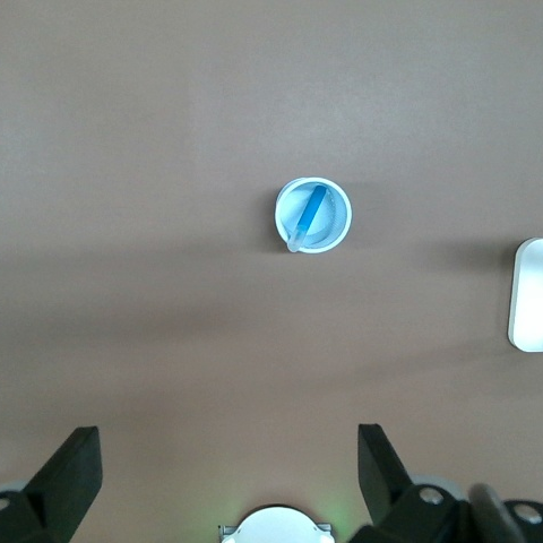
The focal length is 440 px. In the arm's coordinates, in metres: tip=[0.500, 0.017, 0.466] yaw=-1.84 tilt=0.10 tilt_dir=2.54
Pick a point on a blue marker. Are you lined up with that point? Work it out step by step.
Blue marker: at (299, 232)
Spot straight below the gripper: (258, 246)
Error right in the image ≈ 0.051 m
Error up in the image ≈ 0.030 m
Image right, in the arm's axes = (cos(yaw), sin(yaw)) = (cos(-1.84), sin(-1.84)) = (-0.266, -0.964)
Image up, in the arm's axes = (-sin(yaw), cos(yaw)) = (0.964, -0.266)
Move = error right * image right + error up * image up = 0.051 * (-0.266, -0.964) + 0.030 * (0.964, -0.266) = (0.015, -0.057) m
New position = tip + move = (0.500, 0.017) + (0.015, -0.057) = (0.515, -0.040) m
Length of the move = sqrt(0.015^2 + (-0.057)^2) = 0.059 m
Lined up (within 0.02 m)? 0.059 >= 0.02, so no
